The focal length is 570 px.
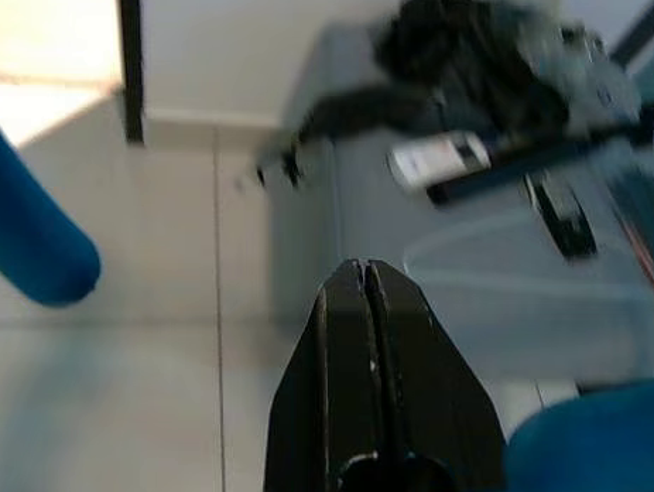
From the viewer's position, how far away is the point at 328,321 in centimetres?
8.5

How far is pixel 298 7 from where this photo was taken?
0.79m

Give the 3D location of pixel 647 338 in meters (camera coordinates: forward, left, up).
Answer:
(0.725, -0.394, -0.113)

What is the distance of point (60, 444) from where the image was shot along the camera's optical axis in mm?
809

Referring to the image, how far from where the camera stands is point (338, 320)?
0.274 feet

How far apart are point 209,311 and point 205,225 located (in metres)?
0.16

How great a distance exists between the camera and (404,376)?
75 mm

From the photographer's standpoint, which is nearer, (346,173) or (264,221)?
(346,173)

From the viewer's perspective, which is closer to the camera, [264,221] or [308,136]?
[308,136]

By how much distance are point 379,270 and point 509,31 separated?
68.1cm

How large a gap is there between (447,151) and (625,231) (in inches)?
10.89

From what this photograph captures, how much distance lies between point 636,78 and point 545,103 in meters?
0.46

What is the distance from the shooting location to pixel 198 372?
2.964ft

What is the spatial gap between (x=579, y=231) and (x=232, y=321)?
542mm

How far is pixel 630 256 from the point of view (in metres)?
0.77

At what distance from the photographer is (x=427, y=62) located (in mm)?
707

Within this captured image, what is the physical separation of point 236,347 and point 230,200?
26.9cm

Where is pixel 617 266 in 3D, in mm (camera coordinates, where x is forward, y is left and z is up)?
(758, -377, -26)

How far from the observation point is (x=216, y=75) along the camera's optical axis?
2.914 ft

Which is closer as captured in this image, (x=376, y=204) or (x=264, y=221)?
(x=376, y=204)

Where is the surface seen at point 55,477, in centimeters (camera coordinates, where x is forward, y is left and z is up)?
(79.5, 36.8, -31.2)
